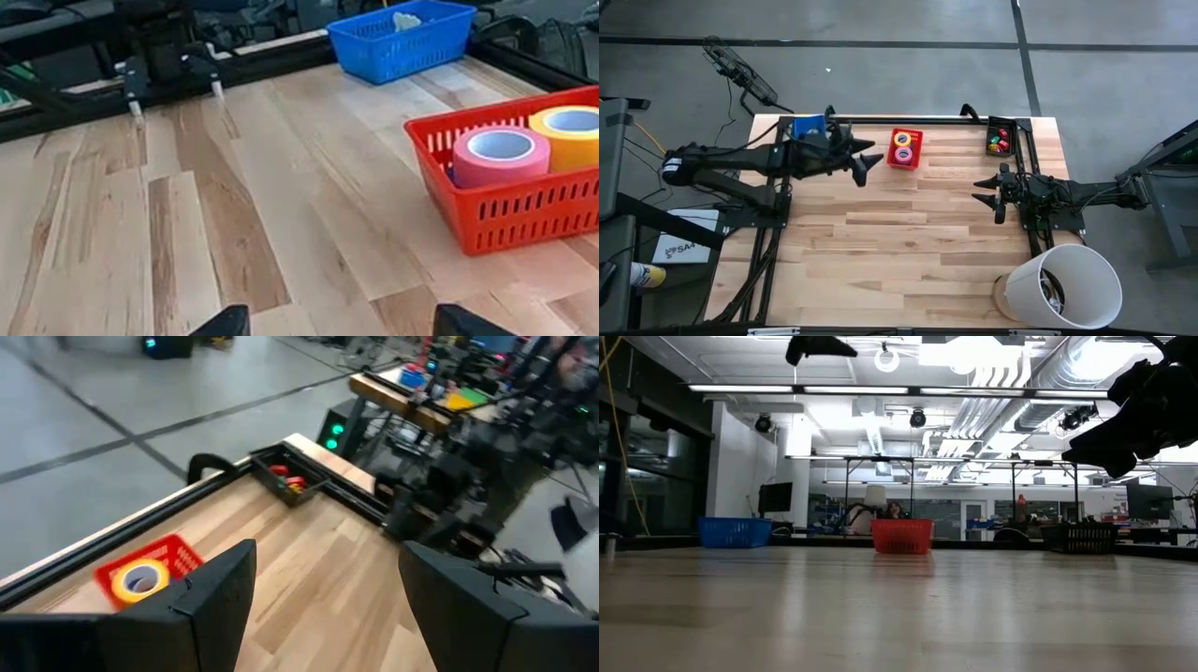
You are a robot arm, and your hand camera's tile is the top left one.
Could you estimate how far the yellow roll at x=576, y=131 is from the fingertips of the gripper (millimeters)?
323 millimeters.
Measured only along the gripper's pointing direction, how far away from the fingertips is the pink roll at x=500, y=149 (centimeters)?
25.9 centimeters.
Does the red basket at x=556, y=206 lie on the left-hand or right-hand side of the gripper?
I'd say right.
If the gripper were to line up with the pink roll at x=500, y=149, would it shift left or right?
I'd say right.
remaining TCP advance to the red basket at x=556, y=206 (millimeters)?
222 millimeters ahead.
